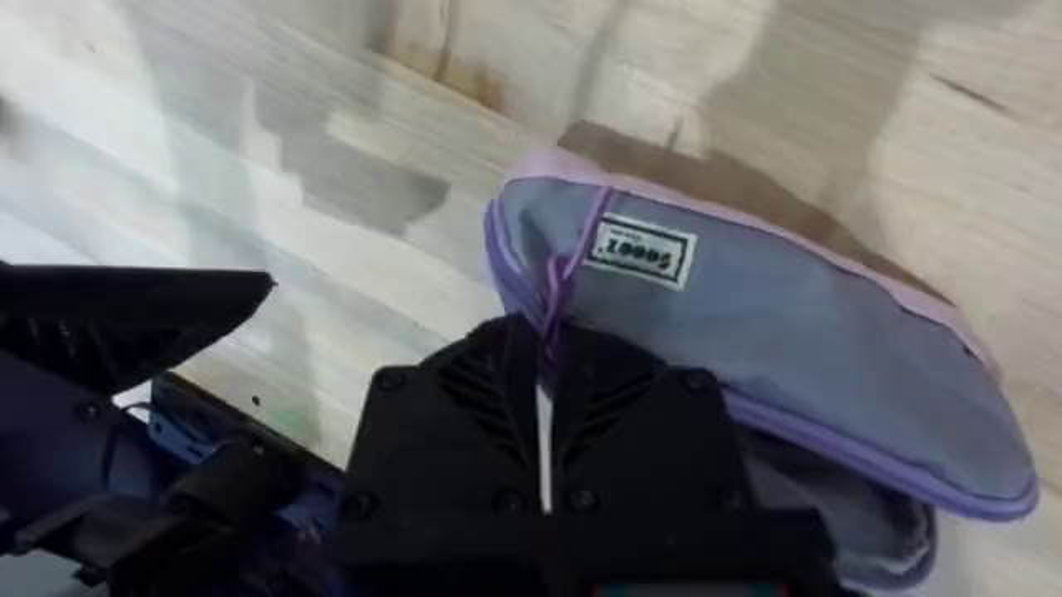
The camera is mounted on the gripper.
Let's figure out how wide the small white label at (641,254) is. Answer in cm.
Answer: 2.0 centimeters
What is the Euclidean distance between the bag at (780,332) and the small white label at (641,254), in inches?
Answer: 2.2 inches
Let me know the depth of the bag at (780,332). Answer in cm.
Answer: 21.3 centimeters
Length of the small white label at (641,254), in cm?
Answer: 3.6 centimeters
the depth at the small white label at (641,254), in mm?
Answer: 216 millimeters
